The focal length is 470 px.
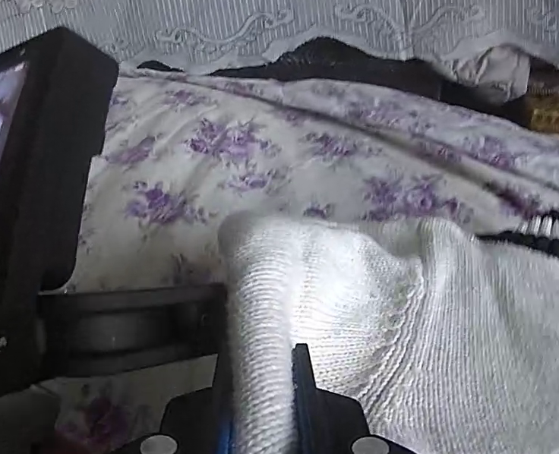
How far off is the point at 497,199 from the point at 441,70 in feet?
0.82

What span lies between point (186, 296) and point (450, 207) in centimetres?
24.1

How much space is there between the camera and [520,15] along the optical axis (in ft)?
1.42

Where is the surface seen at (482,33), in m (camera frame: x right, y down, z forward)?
(0.230, -0.219, 0.460)

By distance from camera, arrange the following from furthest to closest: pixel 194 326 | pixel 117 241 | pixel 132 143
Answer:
pixel 132 143, pixel 117 241, pixel 194 326

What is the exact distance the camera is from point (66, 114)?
11.8cm

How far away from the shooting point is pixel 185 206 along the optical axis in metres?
0.32

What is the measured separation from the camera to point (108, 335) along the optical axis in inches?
4.21

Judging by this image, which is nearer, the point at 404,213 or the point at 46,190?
the point at 46,190

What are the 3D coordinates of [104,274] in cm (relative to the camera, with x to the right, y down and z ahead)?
(-10.2, 2.8, 25.9)

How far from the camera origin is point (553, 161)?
1.040 ft

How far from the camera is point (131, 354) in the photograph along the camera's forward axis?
11.2cm

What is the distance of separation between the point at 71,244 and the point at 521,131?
38.6 cm

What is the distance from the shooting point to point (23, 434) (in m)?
0.09

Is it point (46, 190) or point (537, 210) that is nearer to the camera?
point (46, 190)

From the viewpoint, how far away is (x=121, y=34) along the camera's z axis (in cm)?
57.0

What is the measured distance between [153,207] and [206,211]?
0.04m

